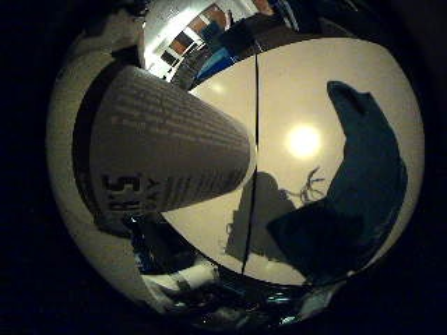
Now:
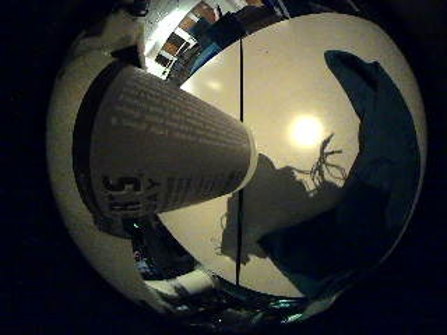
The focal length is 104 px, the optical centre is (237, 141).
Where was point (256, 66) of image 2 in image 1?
[269, 85]
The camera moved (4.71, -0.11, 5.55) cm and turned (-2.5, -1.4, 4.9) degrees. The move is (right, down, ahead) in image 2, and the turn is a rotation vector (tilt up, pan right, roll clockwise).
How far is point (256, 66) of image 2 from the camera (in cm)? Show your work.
Match in image 1: (269, 85)
Lens distortion: too large to triangulate
Depth ~ 24.8 cm
